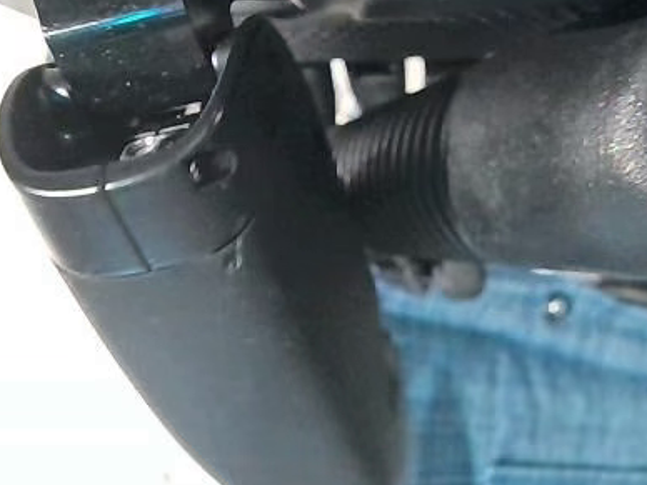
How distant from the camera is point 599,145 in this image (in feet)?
0.189

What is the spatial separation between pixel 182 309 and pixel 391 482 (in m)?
0.052

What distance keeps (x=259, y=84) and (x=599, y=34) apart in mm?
44

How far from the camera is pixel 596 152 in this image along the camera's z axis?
0.190 feet

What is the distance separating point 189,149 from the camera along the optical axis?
5.6 cm

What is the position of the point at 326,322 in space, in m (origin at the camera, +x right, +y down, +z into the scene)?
(0.001, 0.012, 0.076)

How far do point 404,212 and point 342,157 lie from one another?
16 mm

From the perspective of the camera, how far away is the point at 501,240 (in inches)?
2.85

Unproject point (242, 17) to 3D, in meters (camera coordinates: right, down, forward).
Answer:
(-0.010, -0.029, 0.065)

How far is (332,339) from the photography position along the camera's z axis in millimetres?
77

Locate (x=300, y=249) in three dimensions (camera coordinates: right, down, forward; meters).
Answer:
(-0.003, 0.001, 0.070)

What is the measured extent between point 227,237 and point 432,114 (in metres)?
0.037

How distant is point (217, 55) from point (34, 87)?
2.2cm

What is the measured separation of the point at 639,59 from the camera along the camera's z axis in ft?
0.180

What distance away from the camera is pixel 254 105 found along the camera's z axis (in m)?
0.061

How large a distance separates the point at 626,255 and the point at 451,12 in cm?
3.9

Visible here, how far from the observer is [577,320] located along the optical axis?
0.281 meters

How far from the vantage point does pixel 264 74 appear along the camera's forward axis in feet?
0.205
